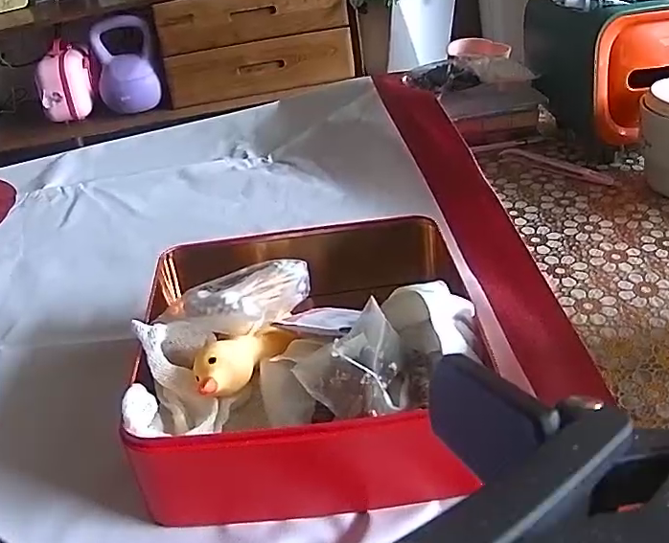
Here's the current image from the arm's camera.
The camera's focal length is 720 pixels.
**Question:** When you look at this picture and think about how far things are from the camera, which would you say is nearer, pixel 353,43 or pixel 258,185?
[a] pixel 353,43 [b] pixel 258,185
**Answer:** b

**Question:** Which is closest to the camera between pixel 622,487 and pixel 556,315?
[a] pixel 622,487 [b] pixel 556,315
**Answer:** a

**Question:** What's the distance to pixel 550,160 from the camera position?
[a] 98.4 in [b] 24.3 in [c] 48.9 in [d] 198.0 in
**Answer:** b

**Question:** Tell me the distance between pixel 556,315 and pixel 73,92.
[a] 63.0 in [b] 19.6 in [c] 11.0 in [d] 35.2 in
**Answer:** a

